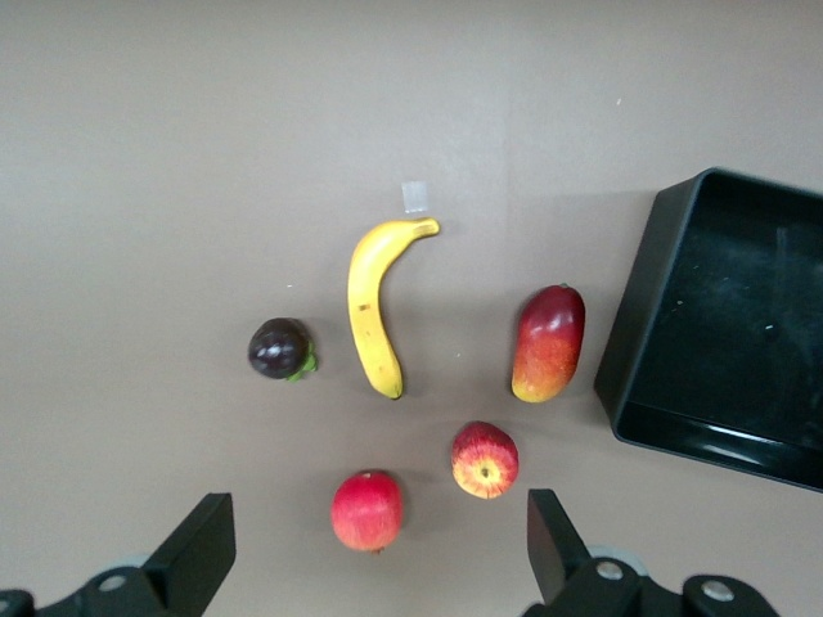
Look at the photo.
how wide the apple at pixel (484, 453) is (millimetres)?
Best guess: 64 millimetres.
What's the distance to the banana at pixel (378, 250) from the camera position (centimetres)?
It's about 47.8 centimetres away.
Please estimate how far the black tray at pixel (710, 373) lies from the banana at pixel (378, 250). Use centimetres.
approx 36.4 centimetres
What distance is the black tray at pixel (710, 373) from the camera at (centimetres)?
I'd estimate 51.3 centimetres.
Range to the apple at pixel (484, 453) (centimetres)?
48.6 centimetres.
